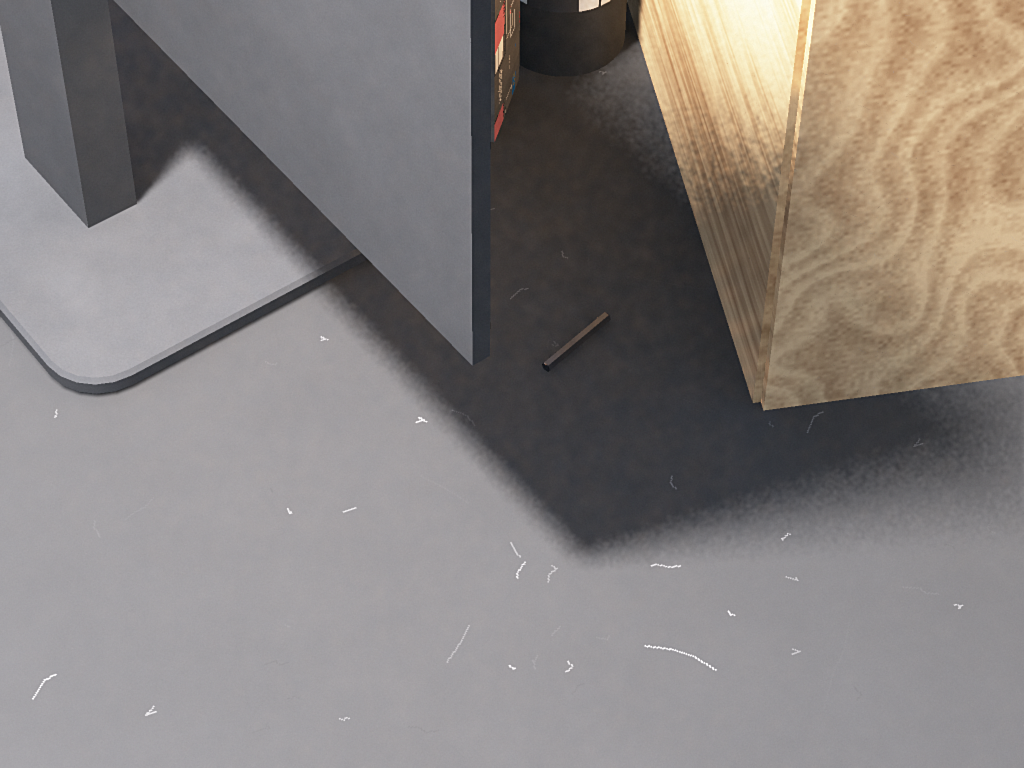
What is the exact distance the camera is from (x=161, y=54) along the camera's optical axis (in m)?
1.227

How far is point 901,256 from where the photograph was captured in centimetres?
104.3

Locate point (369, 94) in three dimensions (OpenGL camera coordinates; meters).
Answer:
(-0.049, 0.100, -0.908)

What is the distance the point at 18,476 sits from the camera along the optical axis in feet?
3.531

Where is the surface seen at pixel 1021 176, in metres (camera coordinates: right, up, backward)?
(0.198, 0.081, -1.020)

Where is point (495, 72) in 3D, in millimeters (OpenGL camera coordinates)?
(-7, 139, -1172)

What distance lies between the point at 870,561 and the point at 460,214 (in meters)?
0.261

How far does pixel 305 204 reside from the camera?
1.164m

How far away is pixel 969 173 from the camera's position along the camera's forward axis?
3.324 feet

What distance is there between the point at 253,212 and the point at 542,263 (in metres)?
0.130

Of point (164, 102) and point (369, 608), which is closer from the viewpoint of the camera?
point (369, 608)

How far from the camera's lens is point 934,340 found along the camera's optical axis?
3.568ft

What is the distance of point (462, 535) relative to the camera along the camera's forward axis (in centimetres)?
105.9

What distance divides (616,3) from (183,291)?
24.9 cm

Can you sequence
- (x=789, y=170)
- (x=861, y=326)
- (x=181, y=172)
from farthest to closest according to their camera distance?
1. (x=181, y=172)
2. (x=861, y=326)
3. (x=789, y=170)

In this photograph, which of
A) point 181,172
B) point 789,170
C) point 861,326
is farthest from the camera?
point 181,172

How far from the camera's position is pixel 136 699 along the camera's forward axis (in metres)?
1.006

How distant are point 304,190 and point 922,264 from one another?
0.820ft

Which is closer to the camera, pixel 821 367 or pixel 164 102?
pixel 821 367

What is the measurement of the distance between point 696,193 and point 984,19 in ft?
0.773

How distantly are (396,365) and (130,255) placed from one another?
130mm

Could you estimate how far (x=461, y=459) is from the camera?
1084 mm
